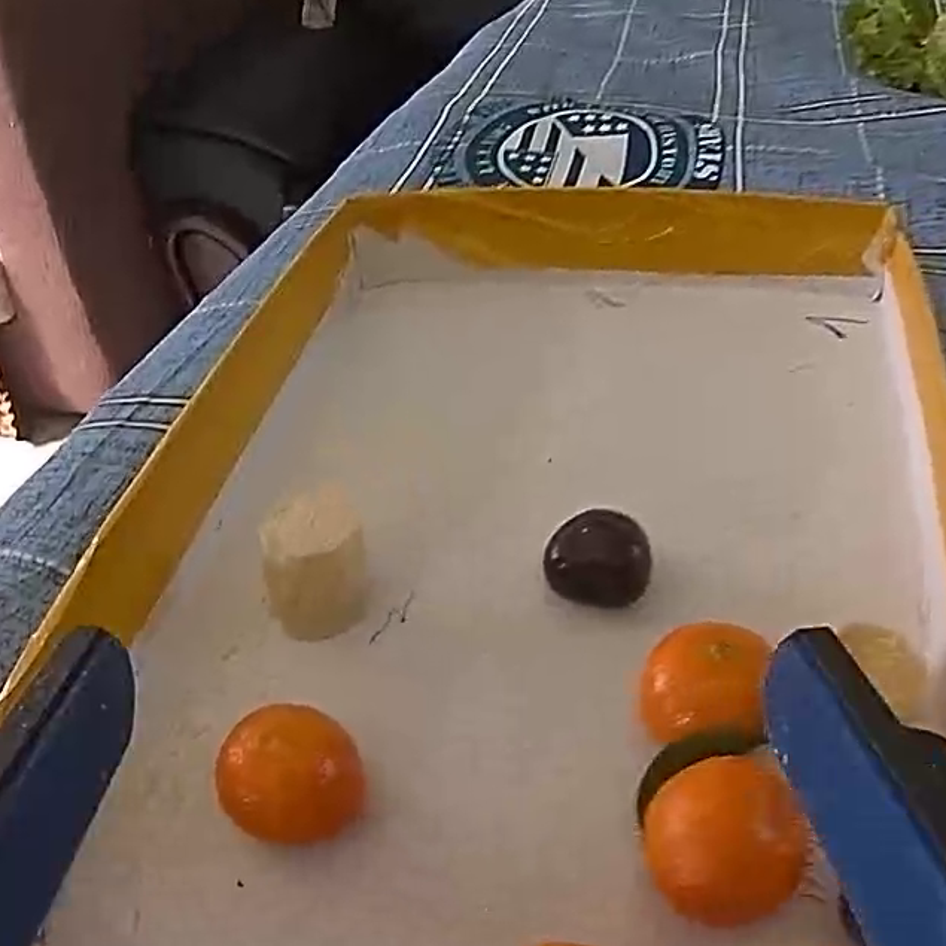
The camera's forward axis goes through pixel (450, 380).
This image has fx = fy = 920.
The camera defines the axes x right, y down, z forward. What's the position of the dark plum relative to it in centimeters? [3.9, 4.5, 23.6]
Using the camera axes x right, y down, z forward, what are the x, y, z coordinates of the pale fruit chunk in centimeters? [-3.6, 4.7, 23.7]
